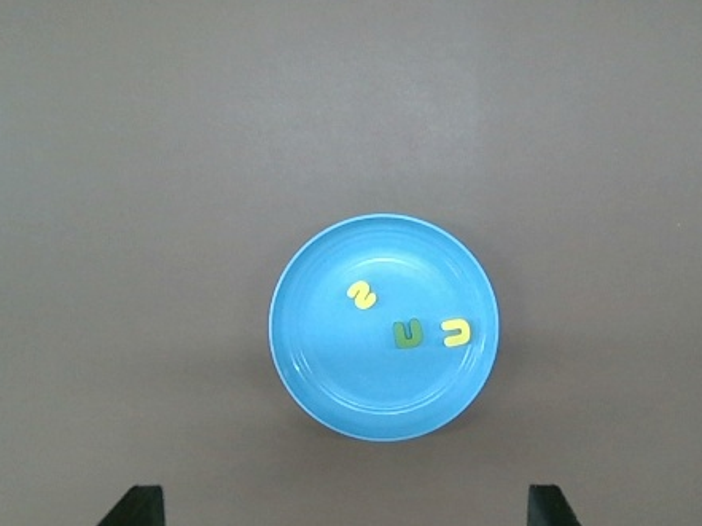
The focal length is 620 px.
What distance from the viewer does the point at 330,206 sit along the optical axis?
0.550 meters

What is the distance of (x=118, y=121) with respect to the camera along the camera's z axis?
0.555 metres

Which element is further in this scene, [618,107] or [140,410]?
[140,410]

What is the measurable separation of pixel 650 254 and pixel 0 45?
603 mm

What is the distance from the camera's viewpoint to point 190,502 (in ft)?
1.899

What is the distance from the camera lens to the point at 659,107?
0.525m

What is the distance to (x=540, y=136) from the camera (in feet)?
1.751

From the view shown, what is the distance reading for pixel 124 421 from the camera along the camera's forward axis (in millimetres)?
576

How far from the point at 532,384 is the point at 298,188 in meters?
0.275

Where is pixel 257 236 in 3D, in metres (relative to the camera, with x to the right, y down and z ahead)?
(-0.083, -0.023, 0.556)

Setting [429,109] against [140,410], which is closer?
[429,109]

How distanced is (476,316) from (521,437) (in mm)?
123

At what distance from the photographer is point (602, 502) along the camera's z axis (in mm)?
556

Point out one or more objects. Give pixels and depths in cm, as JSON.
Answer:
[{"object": "blue plate", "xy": [351, 376], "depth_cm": 55.6}]

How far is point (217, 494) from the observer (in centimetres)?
57.7

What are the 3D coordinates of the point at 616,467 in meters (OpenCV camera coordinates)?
(0.245, 0.189, 0.553)
